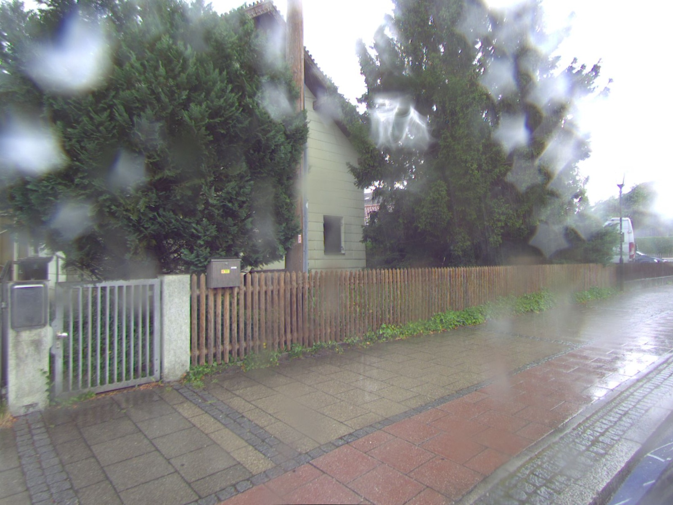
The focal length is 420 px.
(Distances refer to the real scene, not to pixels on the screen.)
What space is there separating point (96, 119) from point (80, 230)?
1.23 m

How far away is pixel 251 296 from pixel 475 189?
592 centimetres

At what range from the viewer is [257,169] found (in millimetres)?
4969

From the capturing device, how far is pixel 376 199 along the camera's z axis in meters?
12.6

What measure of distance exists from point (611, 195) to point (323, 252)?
3451cm

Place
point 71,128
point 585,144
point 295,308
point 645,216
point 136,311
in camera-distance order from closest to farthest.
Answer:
point 71,128
point 136,311
point 295,308
point 585,144
point 645,216

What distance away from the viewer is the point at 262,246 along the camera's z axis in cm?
537

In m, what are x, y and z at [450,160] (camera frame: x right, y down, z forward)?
(2.53, -1.97, 9.33)

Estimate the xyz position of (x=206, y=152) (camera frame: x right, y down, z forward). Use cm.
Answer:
(-140, -103, 443)

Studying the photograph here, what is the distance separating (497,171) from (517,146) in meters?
0.92

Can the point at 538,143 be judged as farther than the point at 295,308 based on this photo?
Yes

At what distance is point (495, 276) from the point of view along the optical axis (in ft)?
29.7

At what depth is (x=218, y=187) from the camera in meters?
4.71

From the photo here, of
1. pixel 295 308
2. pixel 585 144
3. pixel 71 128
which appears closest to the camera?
pixel 71 128

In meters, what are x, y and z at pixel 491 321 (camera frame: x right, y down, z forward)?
(3.09, 1.32, 8.42)

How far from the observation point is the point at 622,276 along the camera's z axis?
15286 mm

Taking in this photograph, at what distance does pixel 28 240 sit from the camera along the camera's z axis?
5.41m

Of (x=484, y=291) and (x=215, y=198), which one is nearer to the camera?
(x=215, y=198)

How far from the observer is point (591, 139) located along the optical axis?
29.1 feet

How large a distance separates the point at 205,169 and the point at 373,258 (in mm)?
11194

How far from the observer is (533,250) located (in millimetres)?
12638

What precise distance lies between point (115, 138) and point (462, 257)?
9.17 meters

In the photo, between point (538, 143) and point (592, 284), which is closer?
point (538, 143)
